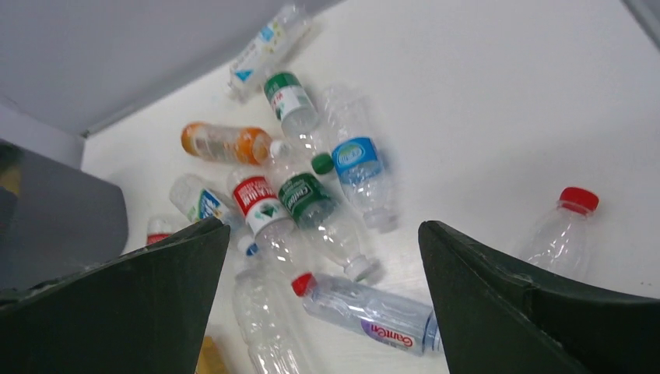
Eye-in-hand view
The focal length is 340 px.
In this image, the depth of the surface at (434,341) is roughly 0.35 m.
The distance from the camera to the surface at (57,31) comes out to 0.65 m.
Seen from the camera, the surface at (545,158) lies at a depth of 0.40 m.
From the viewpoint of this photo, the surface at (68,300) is 0.06 m away.
